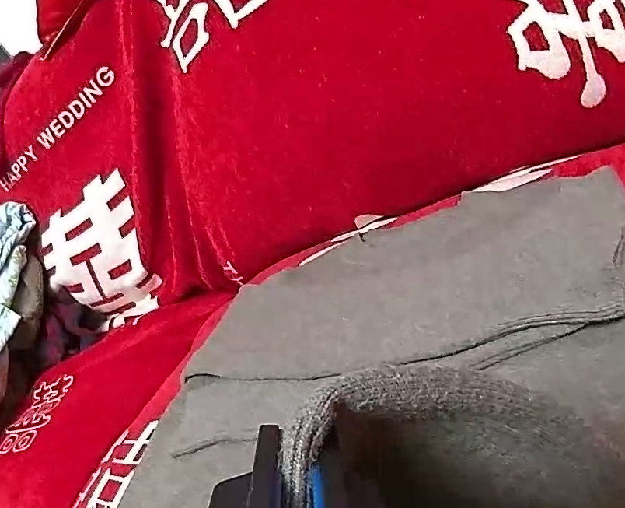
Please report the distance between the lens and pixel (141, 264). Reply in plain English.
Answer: The depth is 77.5cm.
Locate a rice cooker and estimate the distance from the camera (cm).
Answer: I can't spot any rice cooker.
